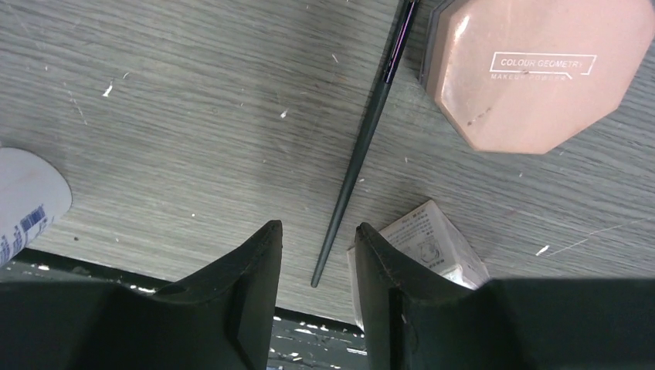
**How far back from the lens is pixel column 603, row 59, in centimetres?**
about 10.5 centimetres

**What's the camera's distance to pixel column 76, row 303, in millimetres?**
about 33 millimetres

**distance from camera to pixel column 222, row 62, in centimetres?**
about 13.9 centimetres

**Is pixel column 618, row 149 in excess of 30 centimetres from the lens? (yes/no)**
no

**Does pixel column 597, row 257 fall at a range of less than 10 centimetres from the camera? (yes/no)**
no

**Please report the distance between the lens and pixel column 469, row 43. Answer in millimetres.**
about 105 millimetres

